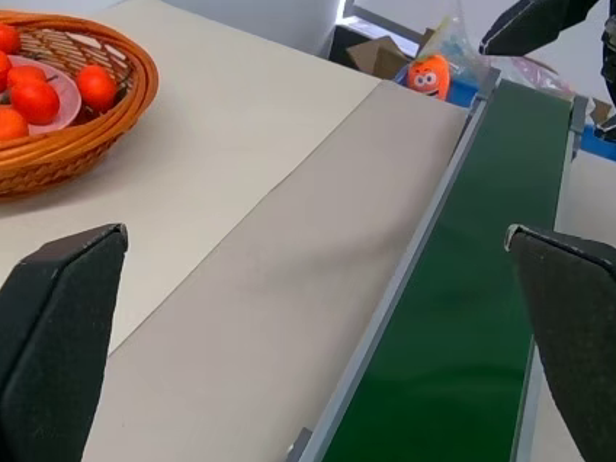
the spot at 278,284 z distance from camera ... 42.6 cm.
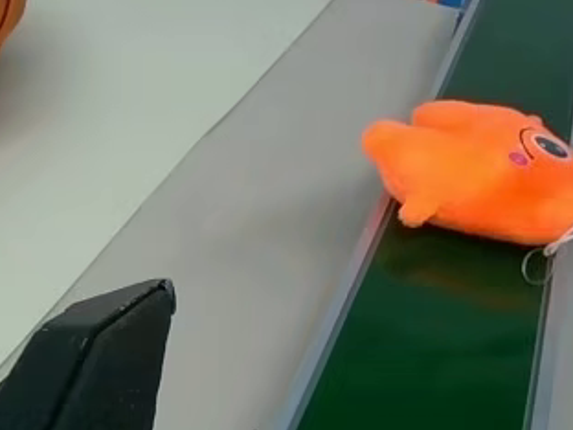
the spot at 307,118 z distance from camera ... 49.8 cm.
